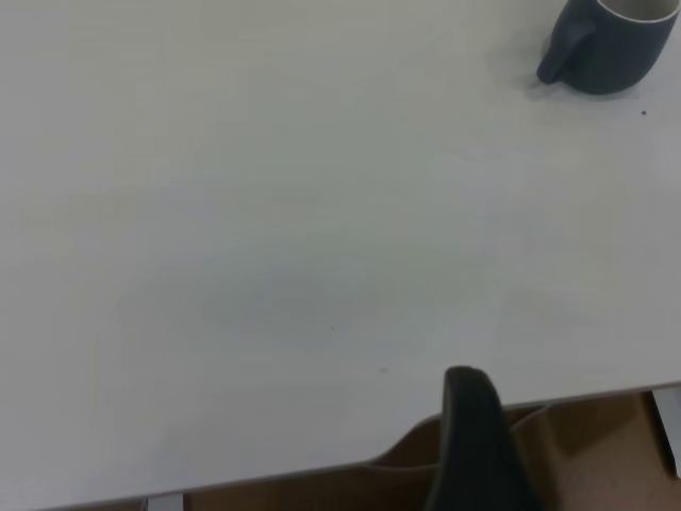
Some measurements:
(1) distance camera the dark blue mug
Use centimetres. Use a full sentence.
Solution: The range from the camera to the dark blue mug is 55.5 cm.
